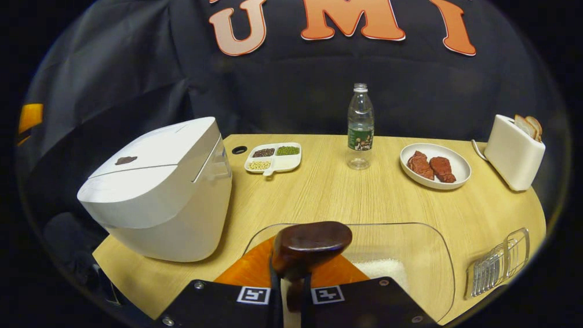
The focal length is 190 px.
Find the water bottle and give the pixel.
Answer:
[360,126]

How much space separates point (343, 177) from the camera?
1.459ft

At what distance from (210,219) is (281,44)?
0.692m

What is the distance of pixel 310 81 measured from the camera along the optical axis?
636 millimetres

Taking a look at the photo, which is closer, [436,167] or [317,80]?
[436,167]

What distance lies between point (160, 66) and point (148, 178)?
103.9 cm

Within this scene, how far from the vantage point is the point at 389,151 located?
515mm

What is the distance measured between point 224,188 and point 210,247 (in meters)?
0.144

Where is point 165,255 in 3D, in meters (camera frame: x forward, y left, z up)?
(0.210, 0.198, -0.169)

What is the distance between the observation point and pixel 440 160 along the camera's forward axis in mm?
393

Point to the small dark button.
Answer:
[125, 160]

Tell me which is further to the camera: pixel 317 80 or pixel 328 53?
pixel 317 80

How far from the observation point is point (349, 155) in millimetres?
458

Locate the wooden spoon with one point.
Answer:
(310, 241)

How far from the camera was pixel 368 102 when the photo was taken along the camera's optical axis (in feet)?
1.222

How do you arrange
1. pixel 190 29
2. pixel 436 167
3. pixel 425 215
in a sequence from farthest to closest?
pixel 190 29 → pixel 436 167 → pixel 425 215

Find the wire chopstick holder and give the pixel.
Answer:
(498,264)

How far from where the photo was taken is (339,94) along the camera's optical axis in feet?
2.062

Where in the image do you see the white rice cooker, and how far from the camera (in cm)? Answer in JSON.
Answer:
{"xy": [159, 192], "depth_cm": 16.7}

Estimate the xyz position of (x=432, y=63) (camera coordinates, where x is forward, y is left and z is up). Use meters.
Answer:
(0.412, -0.497, 0.388)

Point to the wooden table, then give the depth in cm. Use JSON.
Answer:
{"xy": [334, 199], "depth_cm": 38.0}

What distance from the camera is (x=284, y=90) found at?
701mm

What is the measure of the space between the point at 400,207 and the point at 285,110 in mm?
619
